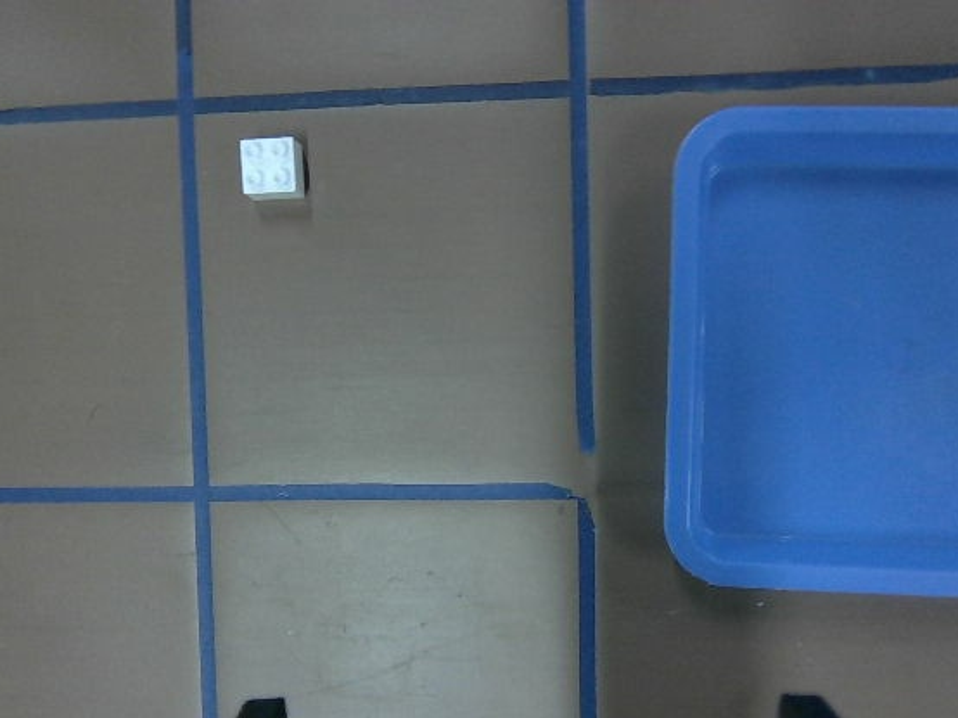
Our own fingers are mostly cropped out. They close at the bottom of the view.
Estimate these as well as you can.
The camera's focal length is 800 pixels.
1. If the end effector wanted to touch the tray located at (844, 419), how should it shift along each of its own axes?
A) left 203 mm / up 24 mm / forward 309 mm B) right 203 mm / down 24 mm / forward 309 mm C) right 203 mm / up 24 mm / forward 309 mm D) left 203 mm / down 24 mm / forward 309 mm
C
